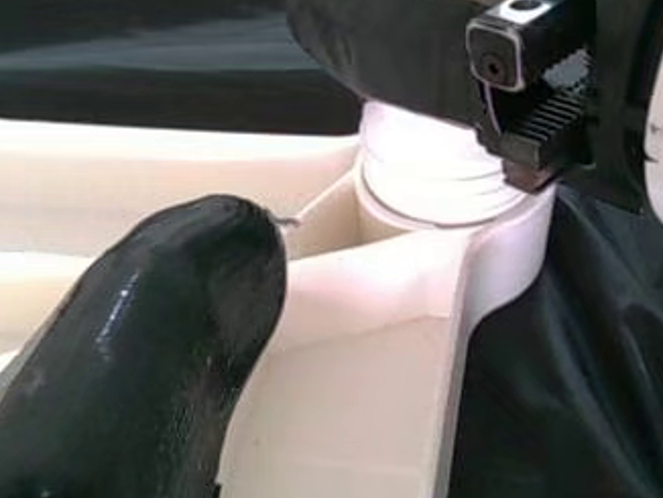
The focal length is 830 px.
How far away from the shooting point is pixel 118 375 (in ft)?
0.21

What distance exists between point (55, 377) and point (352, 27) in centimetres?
11.4

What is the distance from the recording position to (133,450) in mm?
63

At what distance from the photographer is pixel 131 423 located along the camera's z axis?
6.3 cm

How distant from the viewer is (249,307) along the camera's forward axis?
0.291 ft

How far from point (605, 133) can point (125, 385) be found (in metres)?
0.10

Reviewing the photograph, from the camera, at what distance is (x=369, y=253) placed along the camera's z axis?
0.18 m

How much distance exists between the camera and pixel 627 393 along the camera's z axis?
0.592 ft

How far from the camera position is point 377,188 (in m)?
0.19

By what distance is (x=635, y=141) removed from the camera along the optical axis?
5.18 inches

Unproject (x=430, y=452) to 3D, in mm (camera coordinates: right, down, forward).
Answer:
(19, 38, 158)

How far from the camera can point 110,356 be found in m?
0.07

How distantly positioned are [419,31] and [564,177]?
0.128ft

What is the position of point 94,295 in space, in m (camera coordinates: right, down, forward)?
(-0.020, 0.004, 0.074)

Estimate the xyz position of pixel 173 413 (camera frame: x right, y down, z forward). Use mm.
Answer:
(-13, 13, 69)

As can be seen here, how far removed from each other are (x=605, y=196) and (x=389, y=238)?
5.7 cm

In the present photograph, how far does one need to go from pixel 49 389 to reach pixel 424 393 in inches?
4.47
